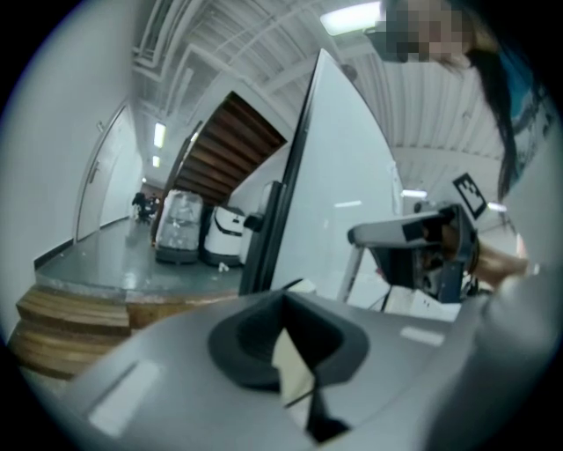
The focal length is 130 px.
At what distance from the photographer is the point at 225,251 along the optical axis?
7.057 ft

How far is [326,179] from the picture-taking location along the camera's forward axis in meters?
0.247

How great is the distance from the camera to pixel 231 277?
182.1 centimetres

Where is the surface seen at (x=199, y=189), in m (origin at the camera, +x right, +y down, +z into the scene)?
(-1.945, -0.844, 2.740)

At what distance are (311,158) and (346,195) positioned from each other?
0.428 ft

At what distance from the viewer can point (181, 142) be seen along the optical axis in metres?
2.412

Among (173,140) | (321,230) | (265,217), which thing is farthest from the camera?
(173,140)

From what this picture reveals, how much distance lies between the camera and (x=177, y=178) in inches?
87.06

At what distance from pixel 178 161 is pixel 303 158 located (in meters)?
3.255

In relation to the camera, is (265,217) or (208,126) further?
(208,126)

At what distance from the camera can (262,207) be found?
0.579ft

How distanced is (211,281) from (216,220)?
1.000 meters

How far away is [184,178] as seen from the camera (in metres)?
2.296

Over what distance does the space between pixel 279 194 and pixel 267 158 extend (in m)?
2.655

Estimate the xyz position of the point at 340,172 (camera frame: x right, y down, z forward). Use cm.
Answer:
(13.2, -12.3, 27.6)

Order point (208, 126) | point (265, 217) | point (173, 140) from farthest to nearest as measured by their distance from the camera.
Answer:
point (173, 140), point (208, 126), point (265, 217)

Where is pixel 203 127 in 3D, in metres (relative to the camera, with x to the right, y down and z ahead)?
(-1.266, -1.583, 1.648)

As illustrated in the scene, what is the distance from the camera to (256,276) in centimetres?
16.5

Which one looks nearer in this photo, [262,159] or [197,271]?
[197,271]

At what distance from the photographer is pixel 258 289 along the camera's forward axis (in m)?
0.165

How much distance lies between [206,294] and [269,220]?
1.517 m

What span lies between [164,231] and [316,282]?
2253 millimetres

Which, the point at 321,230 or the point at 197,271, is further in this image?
the point at 197,271
